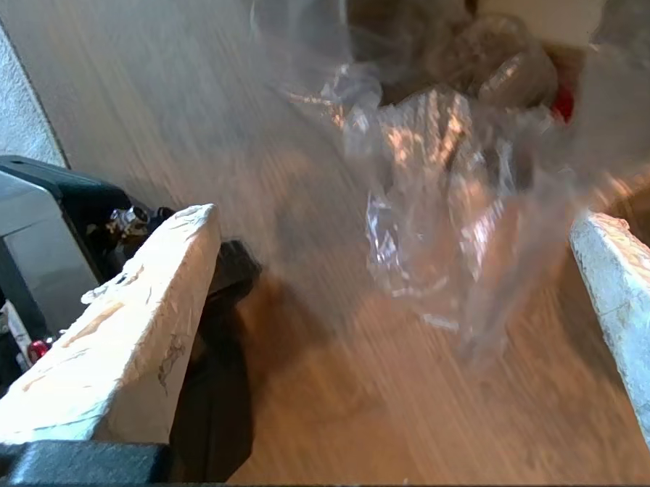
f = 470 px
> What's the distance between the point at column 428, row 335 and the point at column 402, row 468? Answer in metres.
0.190 m.
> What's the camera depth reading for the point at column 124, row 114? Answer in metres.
0.733 m.
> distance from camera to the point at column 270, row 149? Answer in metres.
0.632 m.
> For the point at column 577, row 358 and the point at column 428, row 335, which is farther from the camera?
The point at column 428, row 335.
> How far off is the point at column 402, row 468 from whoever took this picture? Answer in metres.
0.604 m.
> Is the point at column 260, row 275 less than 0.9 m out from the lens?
Yes.
